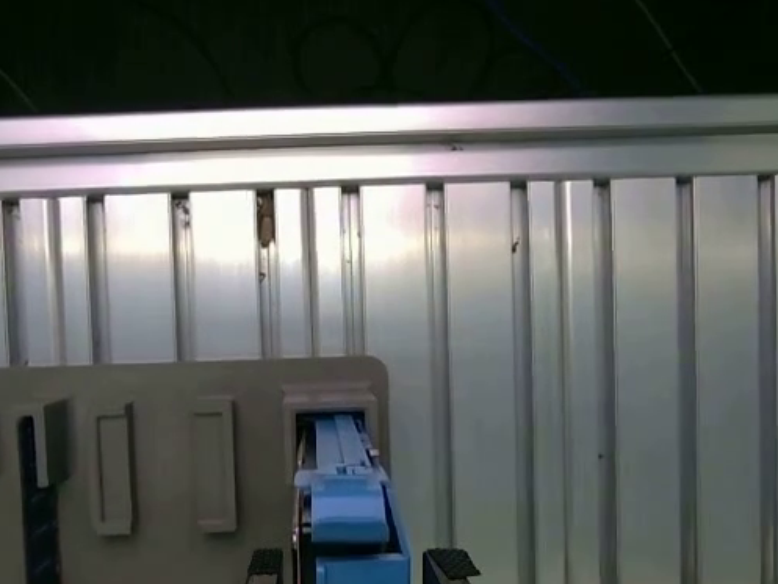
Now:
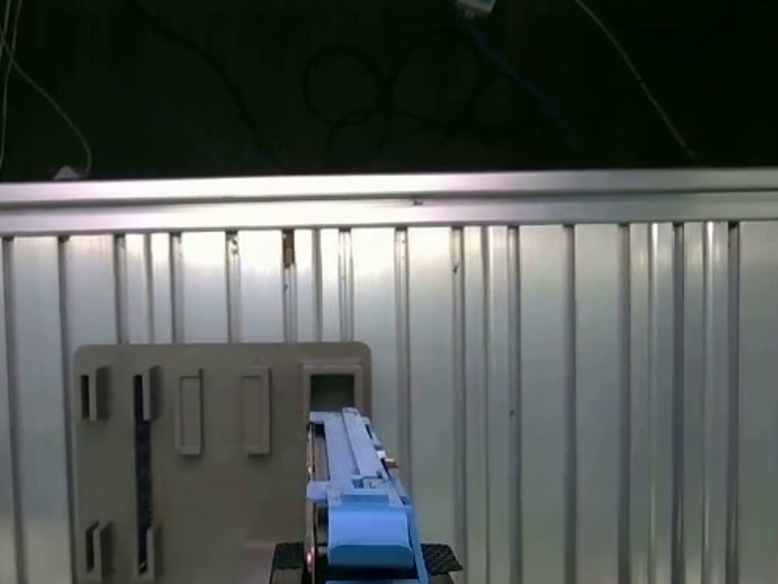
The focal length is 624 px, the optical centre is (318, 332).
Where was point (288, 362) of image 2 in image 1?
[264, 390]
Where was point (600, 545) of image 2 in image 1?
out of view
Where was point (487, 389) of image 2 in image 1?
[565, 425]
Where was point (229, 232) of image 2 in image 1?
[176, 195]
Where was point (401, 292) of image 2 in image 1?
[435, 282]
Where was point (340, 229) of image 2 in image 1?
[343, 188]
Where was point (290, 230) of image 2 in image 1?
[268, 191]
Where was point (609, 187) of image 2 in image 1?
[745, 119]
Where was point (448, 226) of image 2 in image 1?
[505, 182]
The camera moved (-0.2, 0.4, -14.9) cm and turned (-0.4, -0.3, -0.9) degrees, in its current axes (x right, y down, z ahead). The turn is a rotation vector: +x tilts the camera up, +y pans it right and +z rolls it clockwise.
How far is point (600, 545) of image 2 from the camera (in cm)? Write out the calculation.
Match in image 1: out of view, so can't triangulate
Depth ≈ 45.1 cm
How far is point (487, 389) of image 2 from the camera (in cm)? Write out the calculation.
Match in image 1: (565, 425)
Lens distortion: small
Without the rotation = (565, 425) rotated by (0.4, 0.3, 0.9) degrees = (567, 425)
Parallax in x = 567 - 487 = 80 px
Pixels from centre = 567 - 318 = 249 px
Depth = (focal length · move right - pixels from centre · move ahead) / parallax = (624 · (-0.2) - 249 · (-14.9)) / 80 = (-124.8 - (-3710.1)) / 80 = 3585.3 / 80 = 44.8 cm
